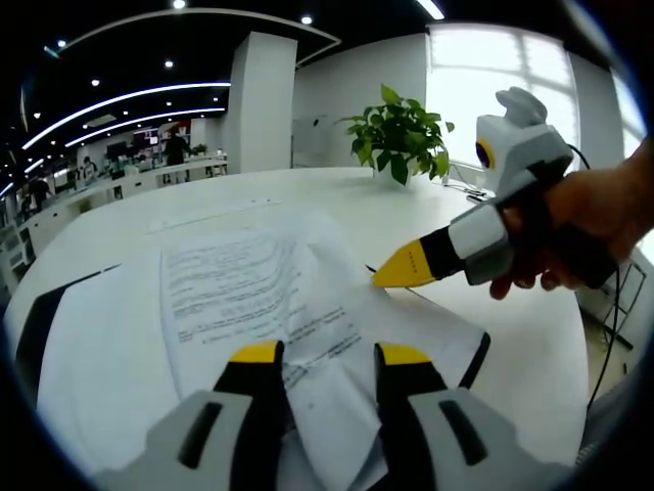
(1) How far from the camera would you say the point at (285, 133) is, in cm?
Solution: 260.0 centimeters
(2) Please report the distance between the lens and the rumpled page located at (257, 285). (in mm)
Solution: 168 millimeters
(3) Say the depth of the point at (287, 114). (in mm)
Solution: 2477 millimeters
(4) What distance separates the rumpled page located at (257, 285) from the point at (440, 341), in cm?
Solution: 14.5 centimeters
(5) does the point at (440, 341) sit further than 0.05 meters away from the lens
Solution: Yes
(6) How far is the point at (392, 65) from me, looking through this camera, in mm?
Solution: 1910 millimeters
